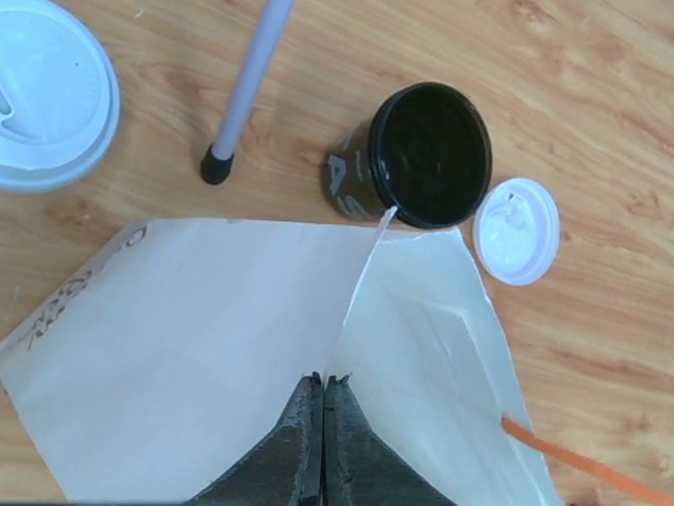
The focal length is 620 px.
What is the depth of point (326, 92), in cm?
46.0
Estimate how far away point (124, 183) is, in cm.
39.4
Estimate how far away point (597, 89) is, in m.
0.600
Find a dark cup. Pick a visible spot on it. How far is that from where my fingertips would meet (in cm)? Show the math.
Where the fingertips would meet: at (323, 393), depth: about 14.9 cm
Dark cup: at (409, 163), depth: about 39.2 cm
Ahead = object depth - fingertip depth = 39.2 - 14.9 = 24.3 cm
Right of the fingertips: about 5.2 cm
Down from the fingertips: about -11.7 cm
Straight-line distance = sqrt(ahead^2 + right^2 + down^2) = sqrt(24.3^2 + 5.2^2 + (-11.7)^2) = 27.5 cm
